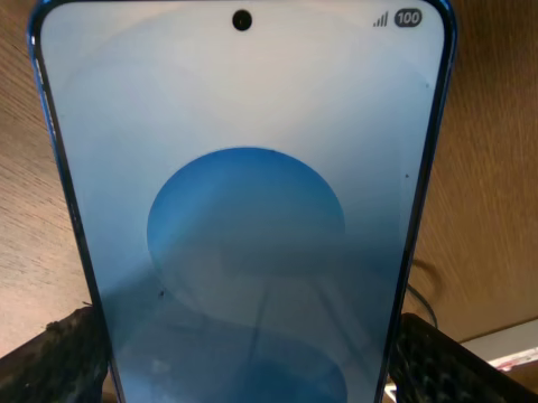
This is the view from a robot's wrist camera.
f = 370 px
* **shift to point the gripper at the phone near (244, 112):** Left by 0.0 inches / up by 2.2 inches.
